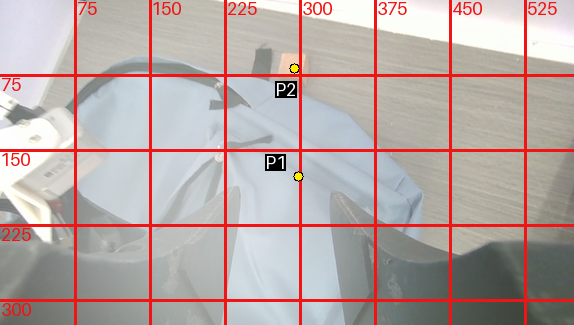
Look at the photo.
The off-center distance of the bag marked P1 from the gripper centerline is 0.012 m right.
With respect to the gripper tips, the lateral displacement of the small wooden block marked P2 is 0.010 m right.
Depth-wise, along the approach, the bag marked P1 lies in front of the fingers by 0.084 m.
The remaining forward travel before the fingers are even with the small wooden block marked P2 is 0.228 m.
